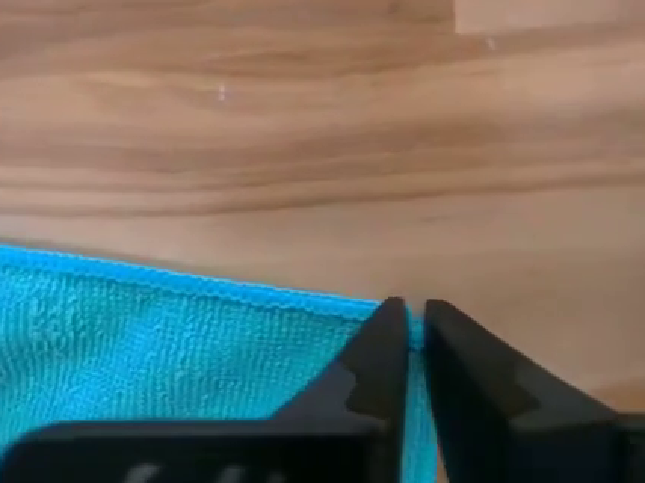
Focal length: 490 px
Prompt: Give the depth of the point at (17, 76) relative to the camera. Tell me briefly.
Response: 11.3 cm or so.

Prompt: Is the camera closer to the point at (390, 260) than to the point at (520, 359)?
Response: no

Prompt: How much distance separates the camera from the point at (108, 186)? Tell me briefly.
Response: The depth is 11.6 cm.

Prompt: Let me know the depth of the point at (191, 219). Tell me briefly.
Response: Roughly 11.4 cm.

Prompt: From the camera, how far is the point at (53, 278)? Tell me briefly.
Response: 12.1 cm or so.

